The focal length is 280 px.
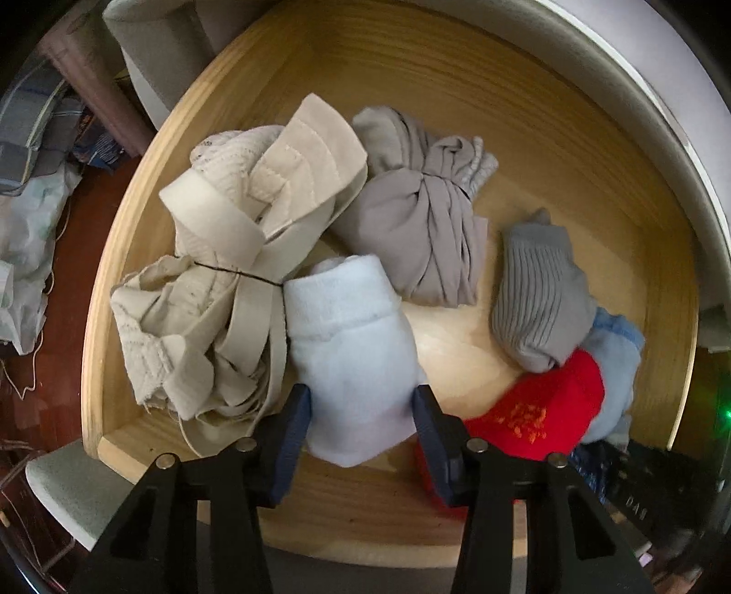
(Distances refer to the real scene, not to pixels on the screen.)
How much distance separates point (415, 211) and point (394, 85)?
139 millimetres

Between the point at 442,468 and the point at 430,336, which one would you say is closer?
the point at 442,468

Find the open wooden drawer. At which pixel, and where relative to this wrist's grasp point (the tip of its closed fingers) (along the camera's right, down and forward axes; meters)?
(526, 151), offset (0.138, -0.170, 0.045)

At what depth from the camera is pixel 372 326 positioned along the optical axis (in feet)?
0.369

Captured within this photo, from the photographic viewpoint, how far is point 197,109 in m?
0.084

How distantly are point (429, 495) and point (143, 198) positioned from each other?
0.208 m

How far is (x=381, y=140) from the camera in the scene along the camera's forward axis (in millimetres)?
124

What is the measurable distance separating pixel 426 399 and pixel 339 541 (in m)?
0.071

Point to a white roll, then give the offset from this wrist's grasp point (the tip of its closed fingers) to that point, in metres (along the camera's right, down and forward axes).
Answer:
(352, 361), offset (-0.003, -0.016, -0.020)

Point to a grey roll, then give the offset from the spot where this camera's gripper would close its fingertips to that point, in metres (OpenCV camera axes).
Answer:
(540, 296), offset (0.104, -0.045, 0.009)

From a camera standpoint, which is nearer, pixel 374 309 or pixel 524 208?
pixel 374 309

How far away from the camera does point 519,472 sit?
2.48 inches

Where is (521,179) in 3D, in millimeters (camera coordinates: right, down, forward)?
(125, -105, 174)

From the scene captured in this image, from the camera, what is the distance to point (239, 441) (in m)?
0.076

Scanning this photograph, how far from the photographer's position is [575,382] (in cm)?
12.7

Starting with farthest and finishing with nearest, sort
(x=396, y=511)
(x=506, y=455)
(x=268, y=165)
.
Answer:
(x=396, y=511) → (x=268, y=165) → (x=506, y=455)

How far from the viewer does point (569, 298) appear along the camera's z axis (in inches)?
5.44

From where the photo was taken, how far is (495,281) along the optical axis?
0.170 metres

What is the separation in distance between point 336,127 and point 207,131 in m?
0.069

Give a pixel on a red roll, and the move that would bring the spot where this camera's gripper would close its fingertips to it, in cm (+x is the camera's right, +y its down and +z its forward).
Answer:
(540,411), offset (9.4, 1.6, -1.1)

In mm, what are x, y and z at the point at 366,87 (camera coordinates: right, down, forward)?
(4, -173, 164)
